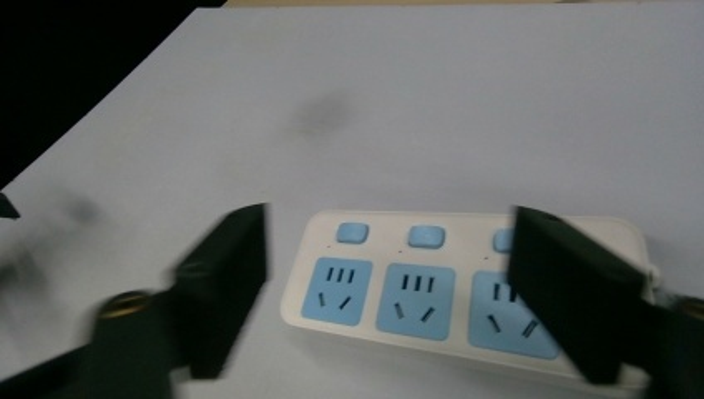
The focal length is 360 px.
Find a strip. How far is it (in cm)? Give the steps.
Pixel: (465, 288)
Opposite edges: (458, 354), (489, 214)
Size in pixels = sqrt((489 - 458)**2 + (354 - 214)**2) = 143 px
Actual size ~ 6.8 cm
Depth = focal length * actual size / size in pixels = 360 * 6.8 / 143 = 17.1 cm
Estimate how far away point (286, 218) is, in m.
0.267
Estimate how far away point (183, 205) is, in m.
0.323
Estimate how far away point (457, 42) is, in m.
0.300
